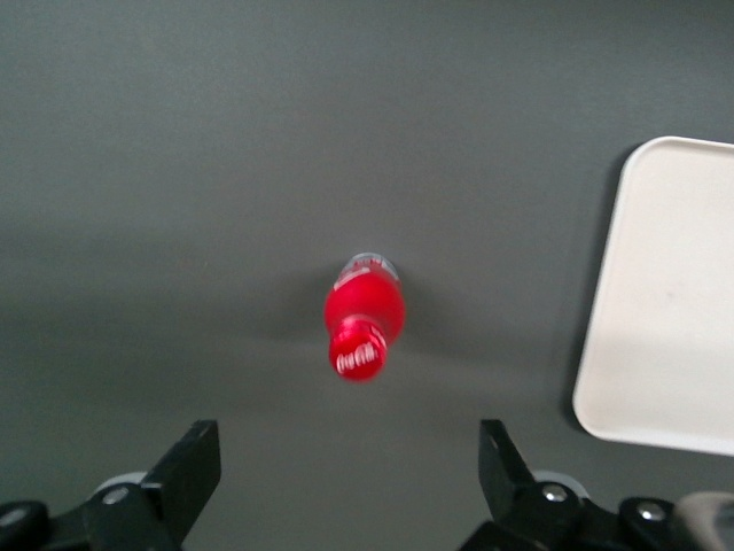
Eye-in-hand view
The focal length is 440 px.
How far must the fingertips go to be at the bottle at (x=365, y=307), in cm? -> 10.8
